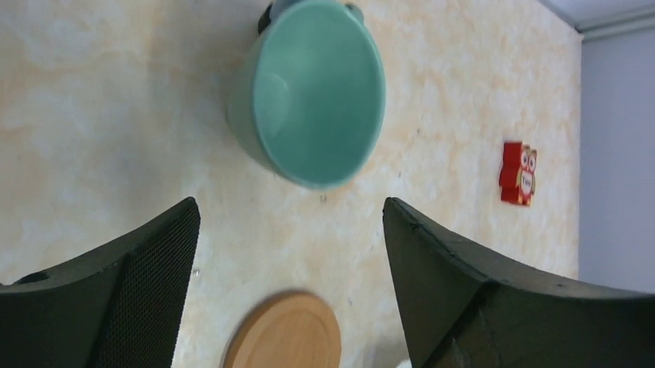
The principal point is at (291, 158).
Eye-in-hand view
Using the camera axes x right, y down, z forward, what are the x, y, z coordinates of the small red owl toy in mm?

254, 29, 421

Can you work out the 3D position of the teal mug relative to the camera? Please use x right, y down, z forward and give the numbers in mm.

10, -37, 229

